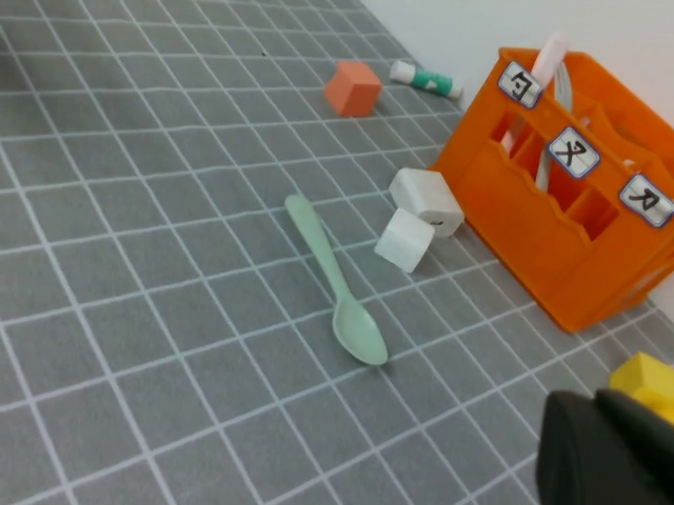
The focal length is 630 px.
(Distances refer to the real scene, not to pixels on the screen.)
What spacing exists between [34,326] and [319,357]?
0.539 ft

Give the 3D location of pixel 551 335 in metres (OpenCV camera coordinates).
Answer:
(0.176, 0.053, 0.510)

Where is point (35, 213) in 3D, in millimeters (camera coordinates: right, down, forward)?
(-180, -34, 387)

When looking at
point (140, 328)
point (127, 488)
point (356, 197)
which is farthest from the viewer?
point (356, 197)

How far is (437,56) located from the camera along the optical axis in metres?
0.743

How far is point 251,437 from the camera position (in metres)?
0.343

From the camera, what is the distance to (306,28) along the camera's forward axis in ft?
2.364

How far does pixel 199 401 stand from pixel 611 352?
0.351 m

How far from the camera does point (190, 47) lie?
0.592 m

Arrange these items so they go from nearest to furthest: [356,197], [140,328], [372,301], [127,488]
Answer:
1. [127,488]
2. [140,328]
3. [372,301]
4. [356,197]

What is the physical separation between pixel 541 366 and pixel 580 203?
127 millimetres

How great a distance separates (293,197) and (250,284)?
9.6 centimetres

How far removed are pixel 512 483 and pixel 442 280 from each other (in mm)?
169

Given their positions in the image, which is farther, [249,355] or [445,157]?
[445,157]

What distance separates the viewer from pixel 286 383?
1.235ft

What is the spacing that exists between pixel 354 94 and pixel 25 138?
300 millimetres

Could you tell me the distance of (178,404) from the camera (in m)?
0.339

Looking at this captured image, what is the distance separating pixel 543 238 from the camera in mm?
510

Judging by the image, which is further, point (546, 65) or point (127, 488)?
point (546, 65)

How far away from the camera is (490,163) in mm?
538

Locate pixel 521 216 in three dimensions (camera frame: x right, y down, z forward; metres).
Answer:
(0.156, -0.044, 0.522)

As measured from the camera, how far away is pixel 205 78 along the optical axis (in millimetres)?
569
